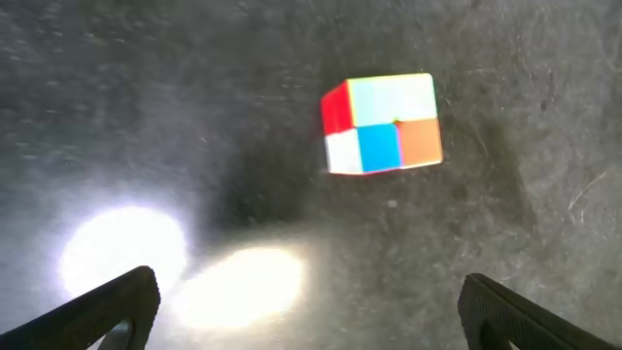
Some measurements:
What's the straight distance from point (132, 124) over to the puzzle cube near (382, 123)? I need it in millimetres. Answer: 141 mm
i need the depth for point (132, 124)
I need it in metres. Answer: 0.183 m
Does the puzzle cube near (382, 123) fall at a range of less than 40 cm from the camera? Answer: Yes
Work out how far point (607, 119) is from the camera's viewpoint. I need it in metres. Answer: 0.267 m
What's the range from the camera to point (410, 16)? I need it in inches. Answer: 8.8 in
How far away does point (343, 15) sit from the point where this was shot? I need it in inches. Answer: 8.4 in
